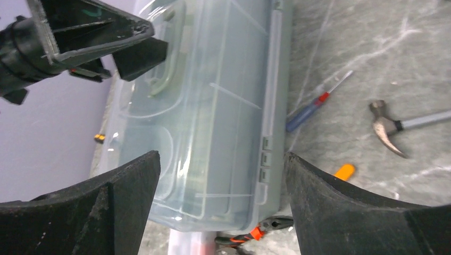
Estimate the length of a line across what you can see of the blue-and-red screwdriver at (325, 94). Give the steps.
Physical size ~ 13.8 cm
Opposite edges: (286, 130), (352, 71)
Size in the image = sqrt((352 - 286)**2 + (130 - 71)**2) = 89 px
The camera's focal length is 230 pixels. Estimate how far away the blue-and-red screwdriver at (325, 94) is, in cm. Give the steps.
Distance from the camera = focal length * physical size / size in the image = 230 * 13.8 / 89 = 35.7 cm
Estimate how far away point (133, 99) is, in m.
0.309
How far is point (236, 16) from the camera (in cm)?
28.2
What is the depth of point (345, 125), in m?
0.345
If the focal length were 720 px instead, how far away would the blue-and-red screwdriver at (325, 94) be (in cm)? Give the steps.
Distance from the camera = focal length * physical size / size in the image = 720 * 13.8 / 89 = 111.6 cm
